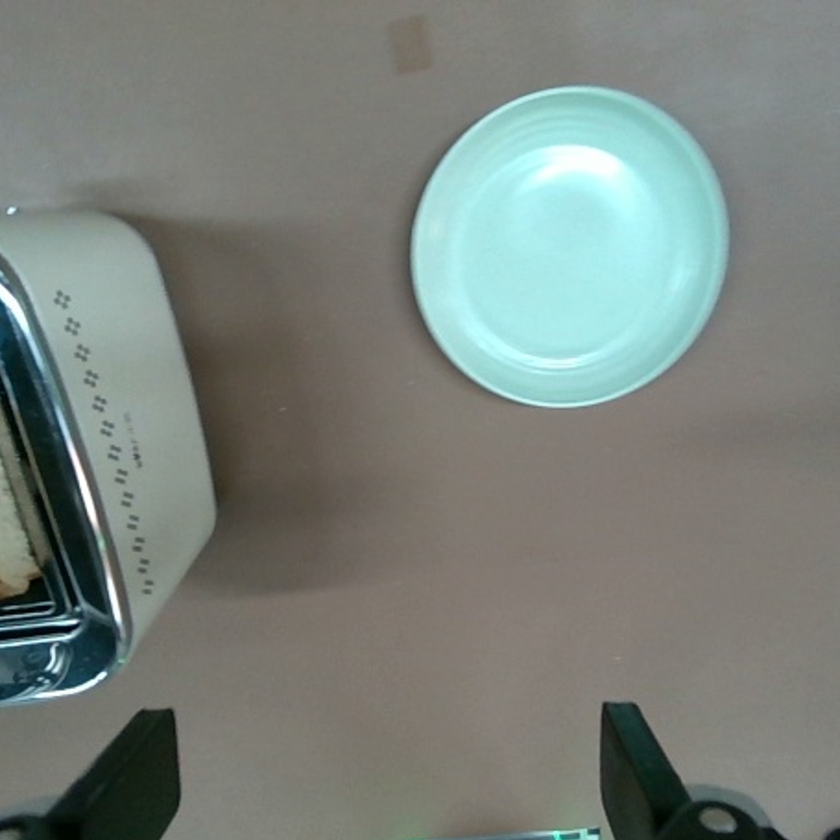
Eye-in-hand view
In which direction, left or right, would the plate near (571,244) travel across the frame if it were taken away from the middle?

Right.

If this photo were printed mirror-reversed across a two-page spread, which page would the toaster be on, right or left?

Right.

